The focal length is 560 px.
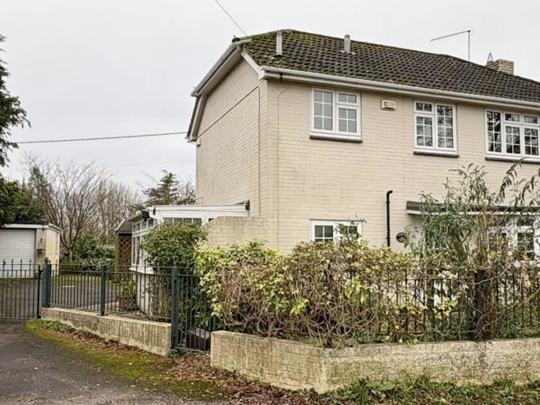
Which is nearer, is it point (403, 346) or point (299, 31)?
point (403, 346)

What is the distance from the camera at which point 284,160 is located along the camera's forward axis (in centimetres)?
1372

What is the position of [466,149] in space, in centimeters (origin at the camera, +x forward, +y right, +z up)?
(1557, 552, 150)

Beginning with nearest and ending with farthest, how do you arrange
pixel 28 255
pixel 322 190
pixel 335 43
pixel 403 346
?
pixel 403 346
pixel 322 190
pixel 335 43
pixel 28 255

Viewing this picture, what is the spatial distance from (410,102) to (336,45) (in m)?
3.17

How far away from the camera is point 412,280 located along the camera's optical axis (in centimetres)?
752

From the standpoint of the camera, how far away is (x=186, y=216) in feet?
44.7

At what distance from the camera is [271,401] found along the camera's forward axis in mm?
6911

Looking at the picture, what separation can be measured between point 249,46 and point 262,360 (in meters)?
9.55

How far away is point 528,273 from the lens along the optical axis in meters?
7.80

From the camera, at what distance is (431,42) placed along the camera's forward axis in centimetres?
2069

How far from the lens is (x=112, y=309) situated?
506 inches

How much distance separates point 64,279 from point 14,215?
1760 cm

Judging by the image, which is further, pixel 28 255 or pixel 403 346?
pixel 28 255

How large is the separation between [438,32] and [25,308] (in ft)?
56.1

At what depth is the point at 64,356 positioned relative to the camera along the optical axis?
9931 mm

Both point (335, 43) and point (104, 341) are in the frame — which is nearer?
point (104, 341)

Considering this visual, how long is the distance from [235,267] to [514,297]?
13.0 ft

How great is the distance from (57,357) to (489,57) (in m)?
17.4

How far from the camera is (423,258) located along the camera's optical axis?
303 inches

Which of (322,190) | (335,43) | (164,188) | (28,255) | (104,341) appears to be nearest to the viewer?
(104,341)

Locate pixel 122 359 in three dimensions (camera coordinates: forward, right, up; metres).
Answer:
(9.67, -2.49, -2.66)

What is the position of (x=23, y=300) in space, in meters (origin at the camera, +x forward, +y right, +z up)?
(18.30, -7.78, -3.11)
